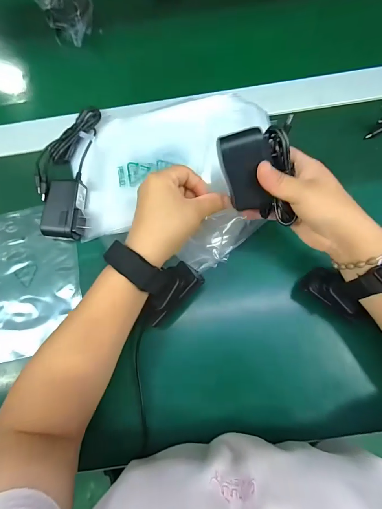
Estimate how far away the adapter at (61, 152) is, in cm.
39.4
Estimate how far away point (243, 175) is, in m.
0.277
